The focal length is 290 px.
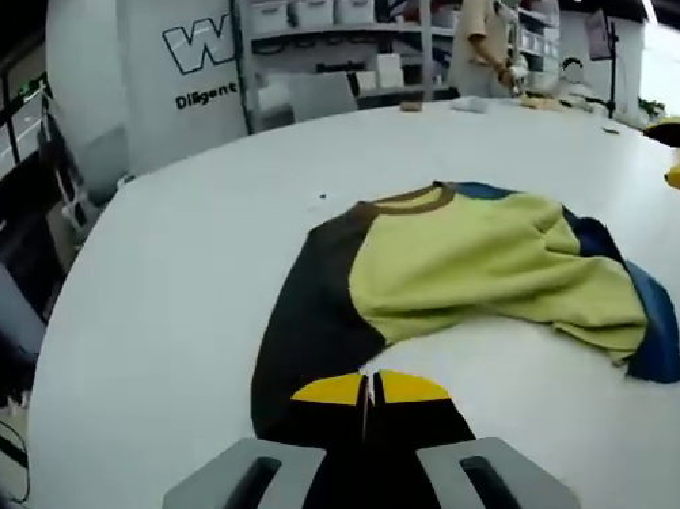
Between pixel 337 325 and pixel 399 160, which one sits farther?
pixel 399 160

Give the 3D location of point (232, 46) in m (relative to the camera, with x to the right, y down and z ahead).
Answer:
(-0.946, -1.678, 1.806)

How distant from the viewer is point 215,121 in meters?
2.087

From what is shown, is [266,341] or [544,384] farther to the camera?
[266,341]

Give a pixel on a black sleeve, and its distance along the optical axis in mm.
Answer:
(306, 312), 223 mm

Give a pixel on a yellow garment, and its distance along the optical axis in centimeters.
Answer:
(489, 272), 22.4 centimeters

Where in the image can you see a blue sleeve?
(652, 326)

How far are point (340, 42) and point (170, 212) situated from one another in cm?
255.8

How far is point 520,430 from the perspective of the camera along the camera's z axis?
128mm

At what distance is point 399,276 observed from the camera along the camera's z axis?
9.33 inches

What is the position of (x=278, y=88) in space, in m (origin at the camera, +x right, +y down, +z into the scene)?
(-0.428, -1.070, 1.638)

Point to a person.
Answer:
(489, 27)

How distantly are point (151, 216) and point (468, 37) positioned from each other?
59.26 inches

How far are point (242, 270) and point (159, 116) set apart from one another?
7.729 ft

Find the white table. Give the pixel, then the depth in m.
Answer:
(177, 285), 0.287 m

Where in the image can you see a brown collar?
(401, 201)

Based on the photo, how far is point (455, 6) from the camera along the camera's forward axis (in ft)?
7.147

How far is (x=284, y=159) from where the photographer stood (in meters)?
0.580

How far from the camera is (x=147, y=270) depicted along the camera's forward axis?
31.9 centimetres

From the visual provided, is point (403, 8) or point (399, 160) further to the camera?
point (403, 8)

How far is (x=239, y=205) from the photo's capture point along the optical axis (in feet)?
1.390

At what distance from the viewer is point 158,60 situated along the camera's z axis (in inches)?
61.50

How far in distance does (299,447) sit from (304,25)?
2170mm
